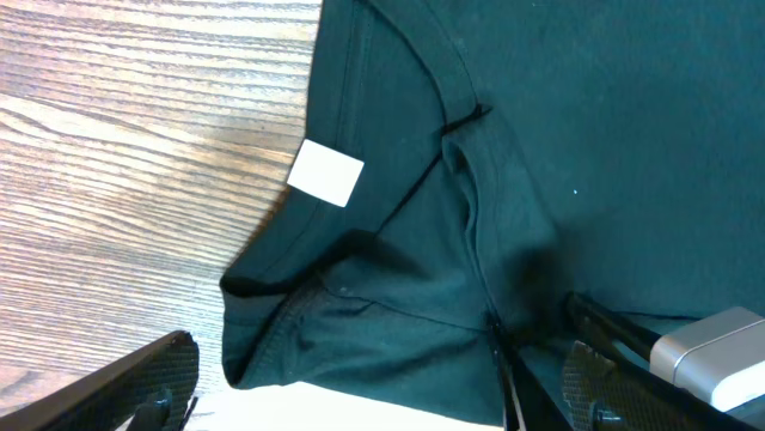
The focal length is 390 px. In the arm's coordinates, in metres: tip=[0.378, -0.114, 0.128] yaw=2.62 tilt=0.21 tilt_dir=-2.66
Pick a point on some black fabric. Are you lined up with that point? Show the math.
Black fabric: pixel (548, 121)
Going straight down, the gripper lands at: (356, 209)
Gap right in the image ~ 0.110 m
Gap up in the image ~ 0.050 m
Image right, in the arm's axes = (cos(yaw), sin(yaw)) = (cos(2.62), sin(2.62)) = (-0.867, 0.498)
Image up, in the arm's axes = (-sin(yaw), cos(yaw)) = (-0.498, -0.867)
Move = gap right * image right + gap up * image up = 0.110 * (-0.867, 0.498) + 0.050 * (-0.498, -0.867) = (-0.120, 0.011) m
New position = tip + move = (0.378, -0.114) + (-0.120, 0.011) = (0.258, -0.103) m
Length of the move = sqrt((-0.120)**2 + 0.011**2) = 0.121 m
Lined up (within 0.02 m)? 0.121 >= 0.02, so no
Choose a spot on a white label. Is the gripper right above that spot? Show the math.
White label: pixel (325, 171)
Going straight down, the gripper lands at: (356, 209)
Gap right in the image ~ -0.017 m
Gap up in the image ~ 0.022 m
Image right, in the arm's axes = (cos(yaw), sin(yaw)) = (cos(2.62), sin(2.62)) = (-0.867, 0.498)
Image up, in the arm's axes = (-sin(yaw), cos(yaw)) = (-0.498, -0.867)
Move = gap right * image right + gap up * image up = -0.017 * (-0.867, 0.498) + 0.022 * (-0.498, -0.867) = (0.004, -0.028) m
New position = tip + move = (0.378, -0.114) + (0.004, -0.028) = (0.382, -0.142) m
Length of the move = sqrt(0.004**2 + (-0.028)**2) = 0.028 m
Lined up (within 0.02 m)? 0.028 >= 0.02, so no
